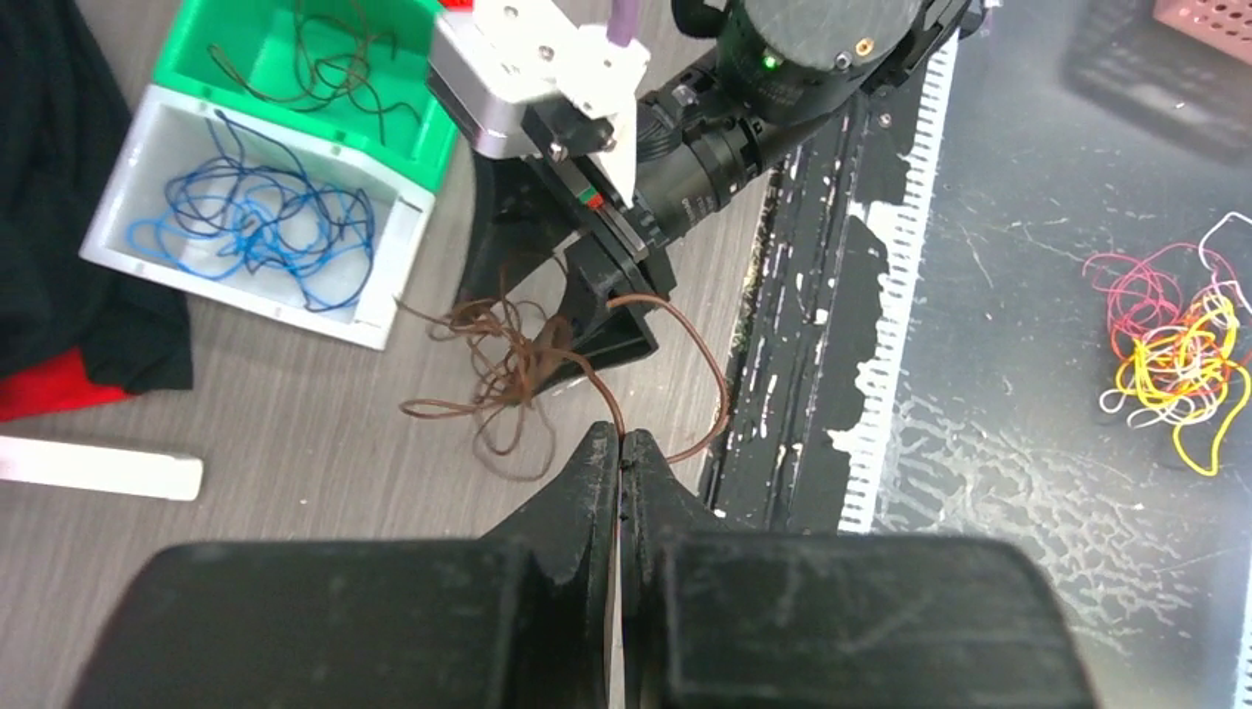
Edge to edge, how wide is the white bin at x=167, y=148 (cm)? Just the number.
12
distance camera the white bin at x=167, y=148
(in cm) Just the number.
42
